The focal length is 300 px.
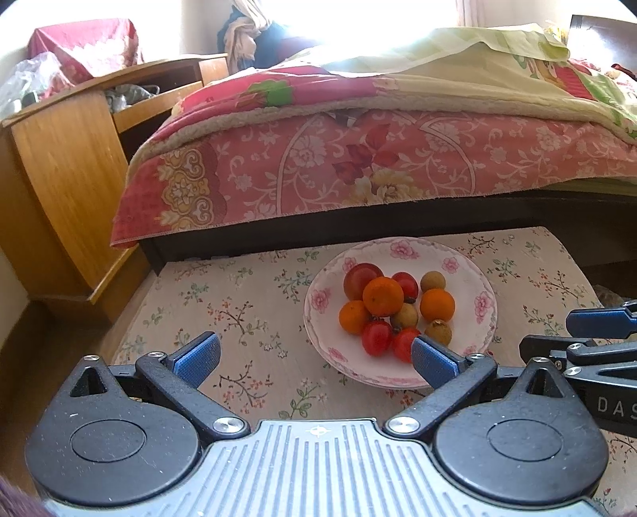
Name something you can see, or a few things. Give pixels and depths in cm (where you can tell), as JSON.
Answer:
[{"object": "wooden cabinet", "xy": [67, 175]}, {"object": "pink floral blanket", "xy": [358, 170], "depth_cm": 34.0}, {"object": "low table", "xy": [223, 294], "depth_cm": 35.4}]

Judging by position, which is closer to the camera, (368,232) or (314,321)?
(314,321)

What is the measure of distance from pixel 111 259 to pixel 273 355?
2.236 feet

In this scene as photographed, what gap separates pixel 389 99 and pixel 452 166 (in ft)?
0.36

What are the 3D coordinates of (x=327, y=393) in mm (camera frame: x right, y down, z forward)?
(8, 109, 243)

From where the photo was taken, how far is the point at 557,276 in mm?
278

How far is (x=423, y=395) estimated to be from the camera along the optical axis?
0.741 feet

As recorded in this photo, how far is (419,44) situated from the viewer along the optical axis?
12.19 inches

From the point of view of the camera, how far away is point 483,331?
0.748 feet

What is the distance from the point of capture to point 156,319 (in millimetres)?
331

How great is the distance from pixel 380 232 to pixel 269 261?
0.15 meters

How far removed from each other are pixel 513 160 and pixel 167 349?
0.48 metres

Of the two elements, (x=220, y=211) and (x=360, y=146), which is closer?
(x=360, y=146)

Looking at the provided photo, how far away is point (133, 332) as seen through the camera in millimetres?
317

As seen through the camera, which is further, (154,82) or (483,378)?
(154,82)

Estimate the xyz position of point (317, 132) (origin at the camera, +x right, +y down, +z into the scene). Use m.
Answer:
(-0.001, -0.161, 0.328)

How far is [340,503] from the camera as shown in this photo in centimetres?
3.9

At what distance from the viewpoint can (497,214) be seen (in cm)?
34.7
